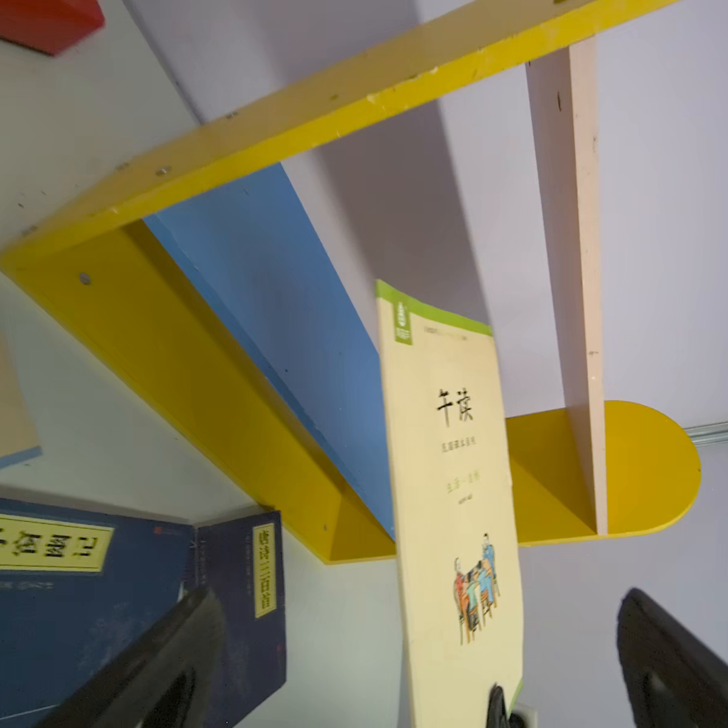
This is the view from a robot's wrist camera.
Query: If the navy book located at (25, 587) and the cream book located at (438, 352) got mixed up and traded places, where would the navy book located at (25, 587) sit relative to the cream book located at (438, 352) afterward, left or right?
Result: right
Query: Starting at the navy book located at (25, 587) in the picture, which horizontal direction leads away from the cream book located at (438, 352), right or left?
Result: left
